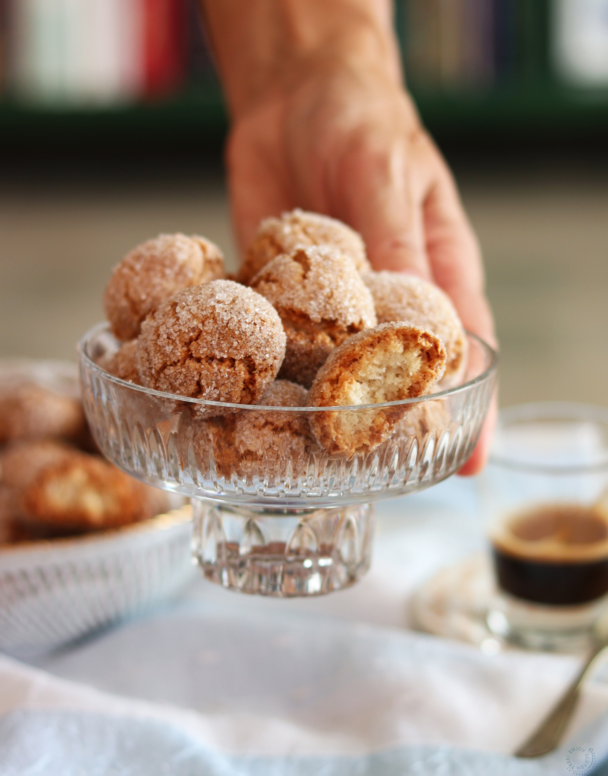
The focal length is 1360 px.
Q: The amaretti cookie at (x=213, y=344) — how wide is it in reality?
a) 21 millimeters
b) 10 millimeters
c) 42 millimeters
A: c) 42 millimeters
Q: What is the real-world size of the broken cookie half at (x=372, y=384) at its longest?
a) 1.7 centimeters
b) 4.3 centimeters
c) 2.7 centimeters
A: b) 4.3 centimeters
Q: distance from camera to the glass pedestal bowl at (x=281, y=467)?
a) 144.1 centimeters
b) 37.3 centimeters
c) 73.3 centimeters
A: b) 37.3 centimeters
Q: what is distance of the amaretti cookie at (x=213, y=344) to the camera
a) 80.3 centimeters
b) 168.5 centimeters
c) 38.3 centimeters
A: c) 38.3 centimeters
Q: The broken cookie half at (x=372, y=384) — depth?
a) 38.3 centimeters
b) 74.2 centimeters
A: a) 38.3 centimeters
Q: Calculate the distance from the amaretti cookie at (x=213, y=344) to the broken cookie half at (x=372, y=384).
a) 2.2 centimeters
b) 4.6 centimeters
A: b) 4.6 centimeters
